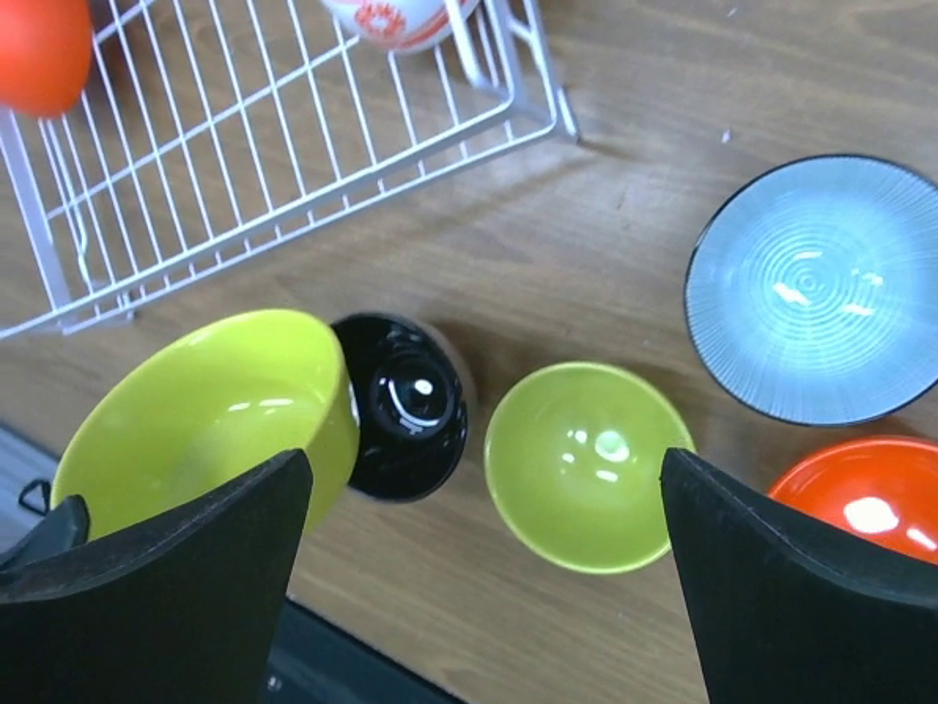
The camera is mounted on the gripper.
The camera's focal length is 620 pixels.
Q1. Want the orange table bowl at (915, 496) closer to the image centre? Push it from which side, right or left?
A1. Right

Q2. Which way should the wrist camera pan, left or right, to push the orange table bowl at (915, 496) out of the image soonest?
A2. Left

